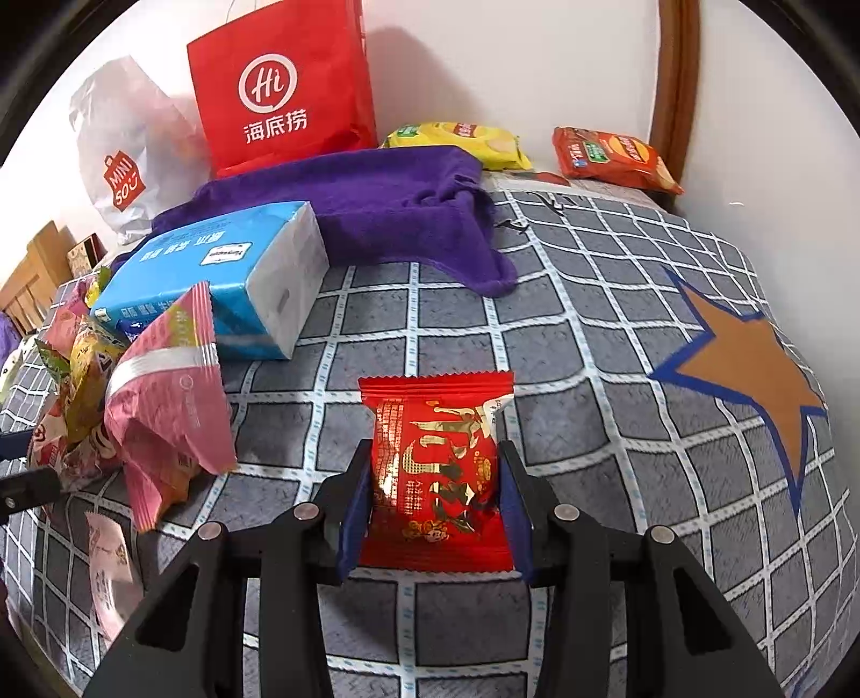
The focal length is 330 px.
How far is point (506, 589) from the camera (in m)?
0.089
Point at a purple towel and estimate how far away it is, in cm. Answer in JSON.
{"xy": [449, 222], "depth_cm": 18.5}
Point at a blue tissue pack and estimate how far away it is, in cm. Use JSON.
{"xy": [261, 257], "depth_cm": 12.8}
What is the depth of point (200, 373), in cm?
9.9
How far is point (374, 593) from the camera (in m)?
0.089
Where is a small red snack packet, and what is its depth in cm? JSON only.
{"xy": [434, 520], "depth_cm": 9.0}
